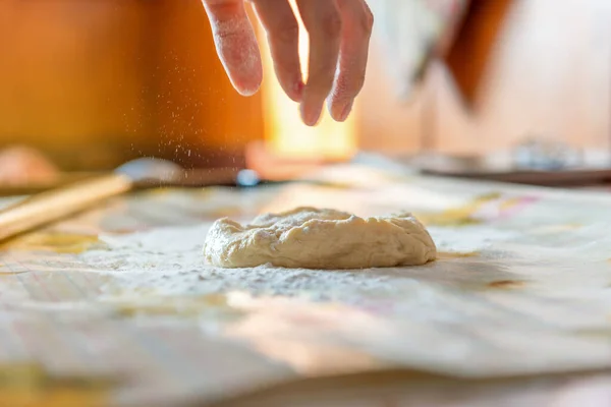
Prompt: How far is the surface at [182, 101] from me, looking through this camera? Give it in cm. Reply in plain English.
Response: It's roughly 68.7 centimeters from the lens.

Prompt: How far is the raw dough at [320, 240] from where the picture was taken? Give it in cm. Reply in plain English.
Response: It's 63.9 centimeters away.

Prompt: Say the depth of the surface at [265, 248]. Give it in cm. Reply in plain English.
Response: 64.6 centimeters or so.

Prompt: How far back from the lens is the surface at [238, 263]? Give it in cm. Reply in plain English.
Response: Roughly 64.8 centimeters.

